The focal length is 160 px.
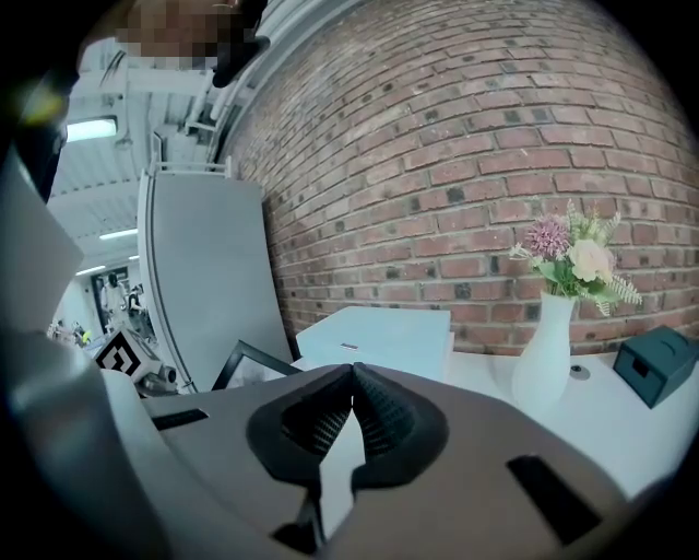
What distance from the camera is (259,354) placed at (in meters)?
0.212

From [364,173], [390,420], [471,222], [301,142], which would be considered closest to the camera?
[390,420]

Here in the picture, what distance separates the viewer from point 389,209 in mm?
453

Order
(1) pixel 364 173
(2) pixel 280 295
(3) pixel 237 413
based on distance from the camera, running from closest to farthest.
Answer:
(3) pixel 237 413, (1) pixel 364 173, (2) pixel 280 295

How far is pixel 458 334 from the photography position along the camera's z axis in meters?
0.403

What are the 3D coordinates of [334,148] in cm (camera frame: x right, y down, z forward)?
(-6.6, -49.5, 51.4)

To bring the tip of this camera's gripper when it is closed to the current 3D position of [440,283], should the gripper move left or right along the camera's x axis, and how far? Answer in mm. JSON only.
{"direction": "right", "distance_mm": 242}

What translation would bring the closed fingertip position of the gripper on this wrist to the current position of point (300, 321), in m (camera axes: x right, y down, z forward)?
(-0.270, 0.157, 0.746)

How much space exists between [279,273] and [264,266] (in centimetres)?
11.4

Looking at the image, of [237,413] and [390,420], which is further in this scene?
[390,420]

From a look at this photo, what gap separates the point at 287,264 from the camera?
0.819 metres

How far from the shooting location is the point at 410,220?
0.425 metres

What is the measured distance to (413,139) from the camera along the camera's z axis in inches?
14.23

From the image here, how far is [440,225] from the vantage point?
1.253 feet

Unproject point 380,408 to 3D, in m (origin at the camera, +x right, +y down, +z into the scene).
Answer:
(0.015, 0.068, 0.076)

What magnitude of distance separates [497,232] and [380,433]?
44.5 centimetres

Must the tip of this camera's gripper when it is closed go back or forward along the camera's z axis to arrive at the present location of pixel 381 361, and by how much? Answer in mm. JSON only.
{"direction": "forward", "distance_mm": 158}

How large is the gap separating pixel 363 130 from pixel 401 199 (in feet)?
0.946

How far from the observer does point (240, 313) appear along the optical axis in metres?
0.689

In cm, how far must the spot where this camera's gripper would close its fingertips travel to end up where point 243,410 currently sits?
6.9

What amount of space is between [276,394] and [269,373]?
0.611ft

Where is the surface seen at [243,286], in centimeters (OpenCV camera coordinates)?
(-52.1, 2.0, 70.4)

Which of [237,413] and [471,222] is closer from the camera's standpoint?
[237,413]

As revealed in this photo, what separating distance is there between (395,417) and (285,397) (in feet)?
0.169

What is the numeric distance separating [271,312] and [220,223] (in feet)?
1.645

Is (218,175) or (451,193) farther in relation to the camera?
(218,175)

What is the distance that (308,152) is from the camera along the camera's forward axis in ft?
1.942
